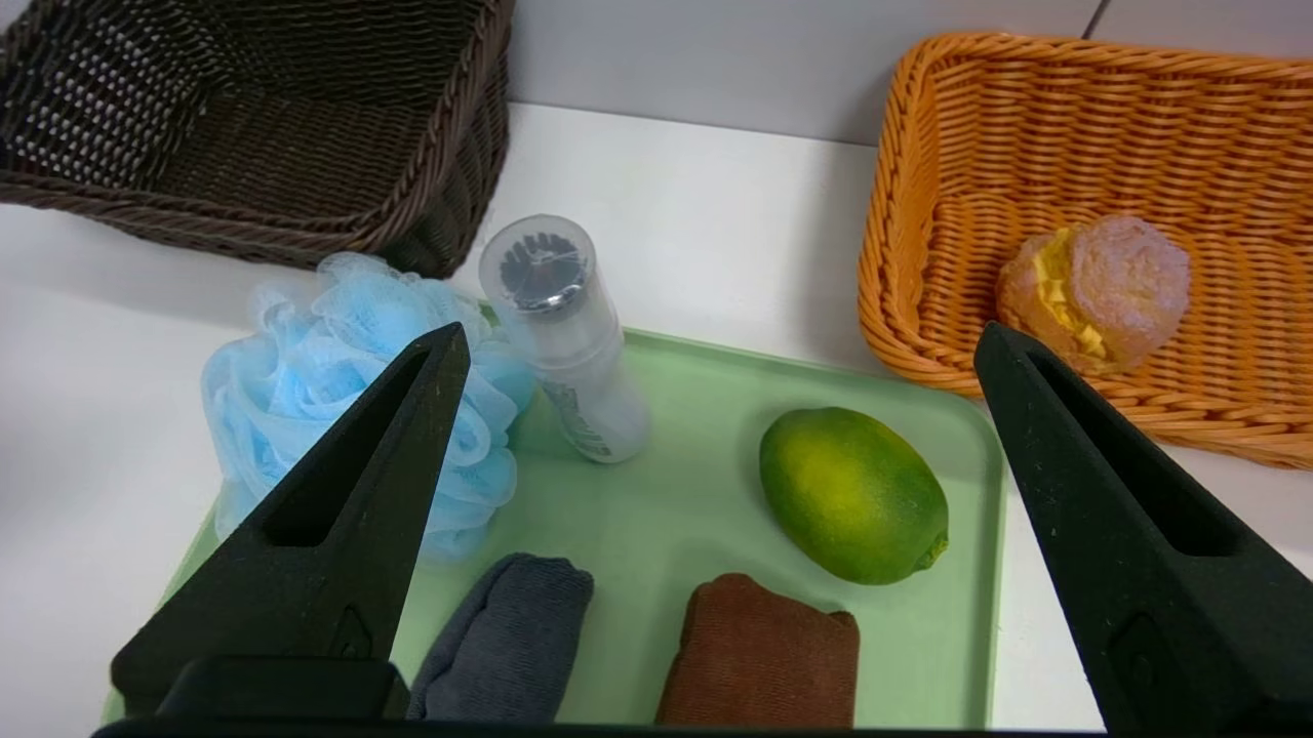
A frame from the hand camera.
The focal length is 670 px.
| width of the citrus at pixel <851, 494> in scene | 3.4 inches. |
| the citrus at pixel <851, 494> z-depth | 10.4 inches. |
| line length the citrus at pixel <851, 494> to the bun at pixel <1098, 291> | 5.5 inches. |
